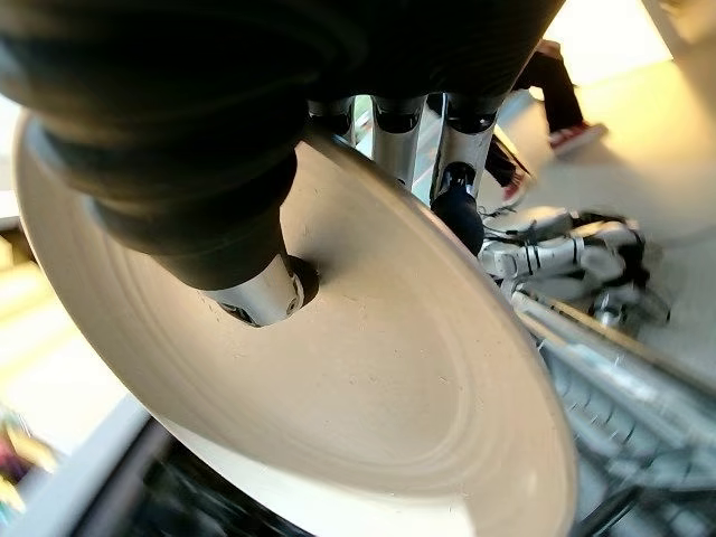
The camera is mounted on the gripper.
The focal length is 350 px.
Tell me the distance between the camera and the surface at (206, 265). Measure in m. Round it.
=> 0.06
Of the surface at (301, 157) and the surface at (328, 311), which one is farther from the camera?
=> surface at (328, 311)
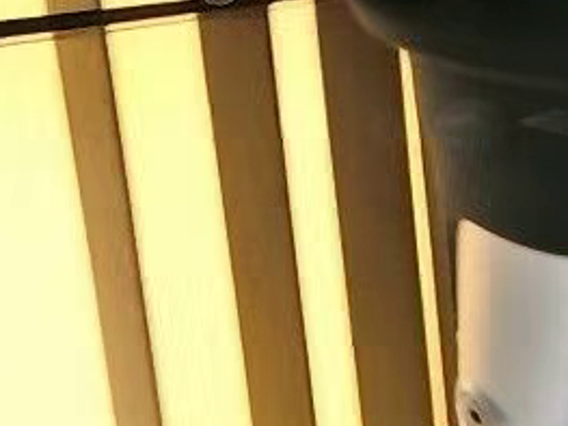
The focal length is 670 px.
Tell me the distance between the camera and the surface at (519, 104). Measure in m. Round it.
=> 0.05
